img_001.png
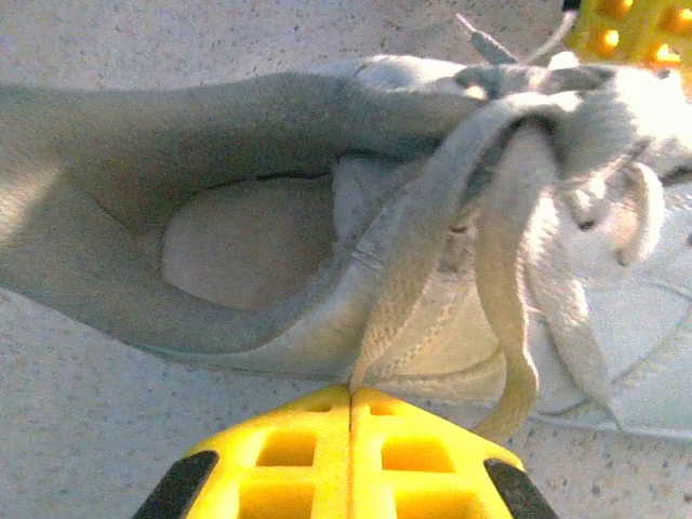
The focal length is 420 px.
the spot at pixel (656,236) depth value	7.6 centimetres
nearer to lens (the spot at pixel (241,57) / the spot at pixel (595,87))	the spot at pixel (595,87)
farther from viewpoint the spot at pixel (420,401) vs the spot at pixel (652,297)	the spot at pixel (420,401)
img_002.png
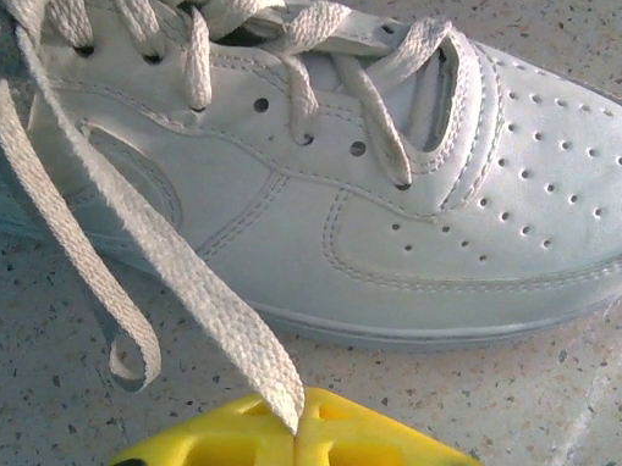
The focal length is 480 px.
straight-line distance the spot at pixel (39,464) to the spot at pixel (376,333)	13.5 centimetres
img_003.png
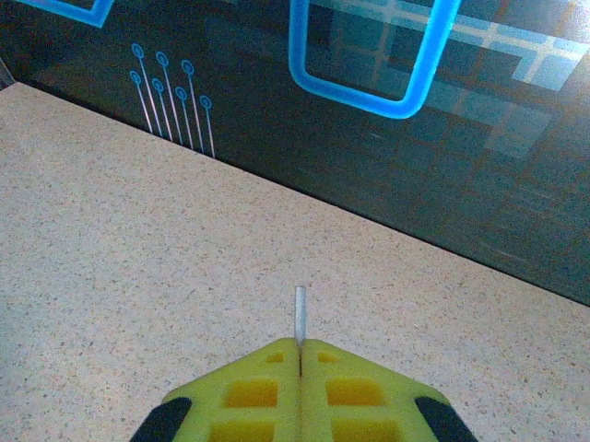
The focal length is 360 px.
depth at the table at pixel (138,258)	39.9 centimetres
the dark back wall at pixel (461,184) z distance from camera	35.3 centimetres
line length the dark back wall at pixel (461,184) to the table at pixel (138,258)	34.9 centimetres
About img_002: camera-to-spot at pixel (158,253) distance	7.7 centimetres
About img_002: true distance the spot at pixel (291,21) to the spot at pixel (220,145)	3.2 centimetres
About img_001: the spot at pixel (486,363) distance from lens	9.3 centimetres
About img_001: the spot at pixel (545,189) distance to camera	6.3 centimetres
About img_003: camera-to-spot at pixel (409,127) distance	33.6 centimetres
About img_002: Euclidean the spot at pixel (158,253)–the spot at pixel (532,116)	10.2 centimetres
